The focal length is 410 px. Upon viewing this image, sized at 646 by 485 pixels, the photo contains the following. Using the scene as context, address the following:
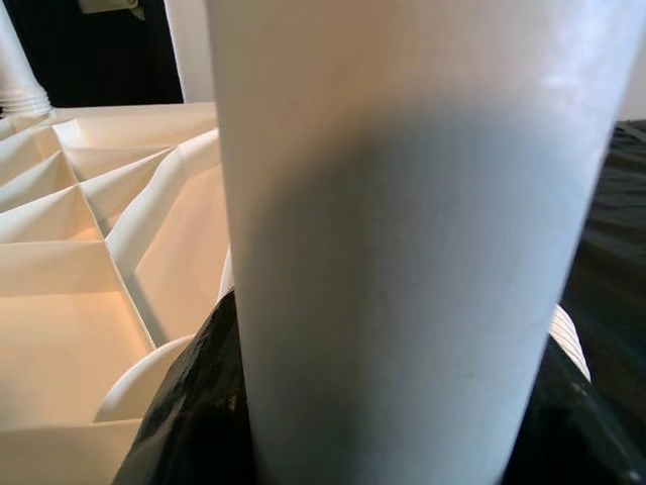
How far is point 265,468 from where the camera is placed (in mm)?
61

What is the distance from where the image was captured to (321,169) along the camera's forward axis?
0.048 metres

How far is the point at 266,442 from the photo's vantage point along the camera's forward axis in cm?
5.9

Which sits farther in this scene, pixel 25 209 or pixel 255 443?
pixel 25 209

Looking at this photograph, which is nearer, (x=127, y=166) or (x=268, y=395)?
(x=268, y=395)

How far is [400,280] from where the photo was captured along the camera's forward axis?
0.050m

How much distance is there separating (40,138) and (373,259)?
17.20 inches

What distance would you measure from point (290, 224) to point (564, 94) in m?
0.035

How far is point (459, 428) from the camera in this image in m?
0.052

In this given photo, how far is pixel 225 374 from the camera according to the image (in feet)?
0.201

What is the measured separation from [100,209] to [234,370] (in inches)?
10.47

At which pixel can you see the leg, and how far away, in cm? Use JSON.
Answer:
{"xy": [404, 232], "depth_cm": 4.8}

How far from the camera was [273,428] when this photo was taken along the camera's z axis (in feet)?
0.187

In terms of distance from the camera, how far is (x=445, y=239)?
4.9 cm

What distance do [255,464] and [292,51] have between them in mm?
59

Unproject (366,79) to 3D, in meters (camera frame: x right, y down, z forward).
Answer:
(0.005, -0.017, 0.043)

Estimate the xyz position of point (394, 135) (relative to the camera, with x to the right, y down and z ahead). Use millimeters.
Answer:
(8, -11, 45)

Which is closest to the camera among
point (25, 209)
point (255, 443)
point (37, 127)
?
point (255, 443)
